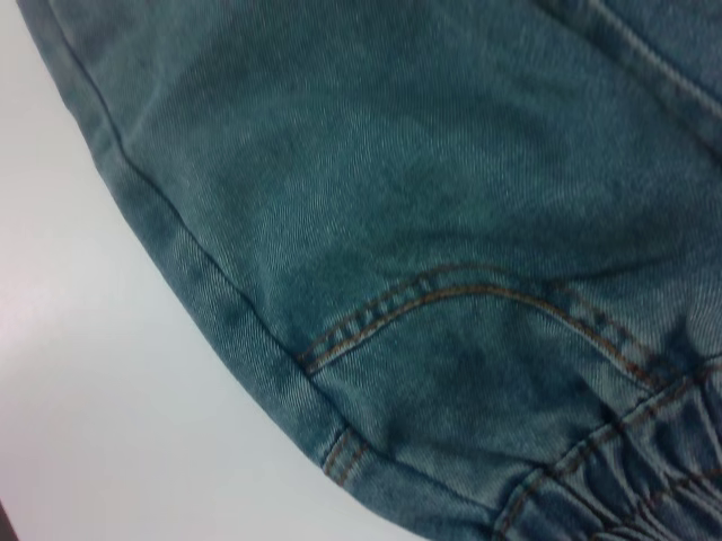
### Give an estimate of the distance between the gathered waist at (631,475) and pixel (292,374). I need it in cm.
The real-world distance between the gathered waist at (631,475) and pixel (292,374) is approximately 10.5 centimeters.

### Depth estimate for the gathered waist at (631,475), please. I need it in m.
The gathered waist at (631,475) is at a depth of 0.200 meters.

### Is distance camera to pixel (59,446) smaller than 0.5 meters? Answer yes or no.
yes

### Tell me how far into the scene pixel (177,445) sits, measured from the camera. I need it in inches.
Pixel (177,445) has a depth from the camera of 9.2 inches.

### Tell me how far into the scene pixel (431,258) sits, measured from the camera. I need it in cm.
The distance from the camera to pixel (431,258) is 21.1 centimeters.

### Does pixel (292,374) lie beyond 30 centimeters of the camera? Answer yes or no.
no

